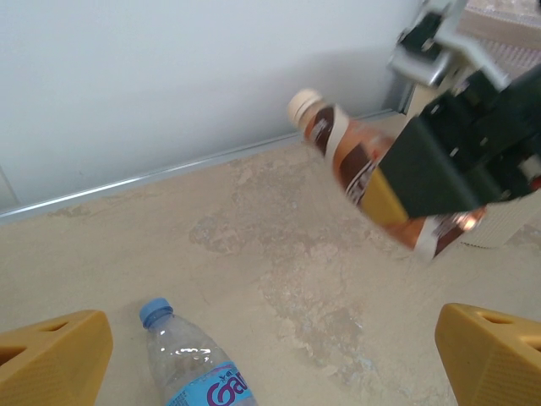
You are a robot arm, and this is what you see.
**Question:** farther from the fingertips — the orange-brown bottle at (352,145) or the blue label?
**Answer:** The blue label.

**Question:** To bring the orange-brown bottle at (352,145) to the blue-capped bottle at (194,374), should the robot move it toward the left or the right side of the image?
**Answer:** Left.

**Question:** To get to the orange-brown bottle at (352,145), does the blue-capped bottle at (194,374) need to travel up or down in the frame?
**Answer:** Up.

